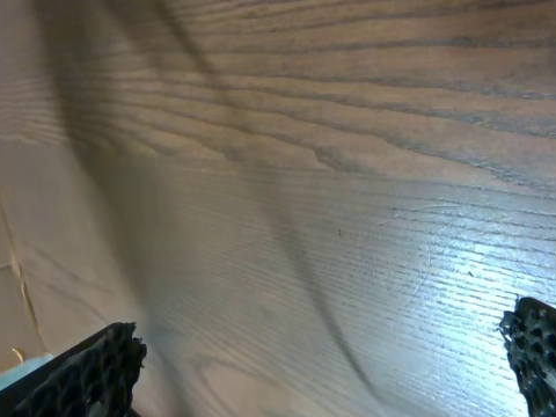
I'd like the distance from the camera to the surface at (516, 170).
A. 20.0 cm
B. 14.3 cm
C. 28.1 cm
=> B. 14.3 cm
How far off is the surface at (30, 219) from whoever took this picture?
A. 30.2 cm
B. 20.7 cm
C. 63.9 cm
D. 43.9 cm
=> C. 63.9 cm
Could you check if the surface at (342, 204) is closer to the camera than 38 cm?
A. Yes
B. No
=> A. Yes
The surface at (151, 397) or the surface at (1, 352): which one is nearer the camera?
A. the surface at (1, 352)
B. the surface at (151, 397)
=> B. the surface at (151, 397)
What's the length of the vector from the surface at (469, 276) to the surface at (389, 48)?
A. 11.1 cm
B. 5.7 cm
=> A. 11.1 cm
